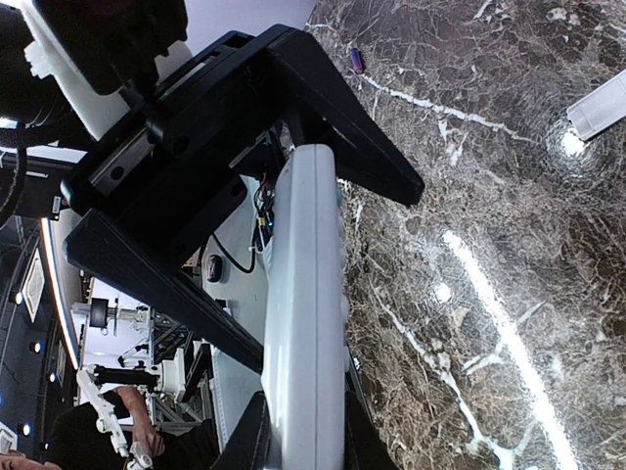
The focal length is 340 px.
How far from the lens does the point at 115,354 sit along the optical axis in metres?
3.032

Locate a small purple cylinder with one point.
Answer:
[356,61]

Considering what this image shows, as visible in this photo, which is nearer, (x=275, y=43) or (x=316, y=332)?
(x=316, y=332)

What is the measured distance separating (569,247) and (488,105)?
117mm

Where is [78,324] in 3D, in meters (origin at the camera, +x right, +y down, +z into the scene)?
(-2.392, 0.943, 2.932)

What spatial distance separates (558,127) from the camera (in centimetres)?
15.6

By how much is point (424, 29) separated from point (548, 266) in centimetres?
24.8

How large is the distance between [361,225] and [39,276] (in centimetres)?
532.9

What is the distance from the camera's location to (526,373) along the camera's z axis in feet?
0.509

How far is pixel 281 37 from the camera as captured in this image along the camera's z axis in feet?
0.376

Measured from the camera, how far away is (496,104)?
19.9cm

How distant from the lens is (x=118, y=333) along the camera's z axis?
9.867 ft

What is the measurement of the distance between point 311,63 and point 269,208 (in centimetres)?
43.4

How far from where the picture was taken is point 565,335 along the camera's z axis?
0.139 meters

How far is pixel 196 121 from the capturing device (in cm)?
11.3

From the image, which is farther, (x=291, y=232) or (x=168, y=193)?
(x=168, y=193)

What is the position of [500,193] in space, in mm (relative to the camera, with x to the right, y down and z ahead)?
(129, -28, 193)

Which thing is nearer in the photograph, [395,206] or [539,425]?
[539,425]
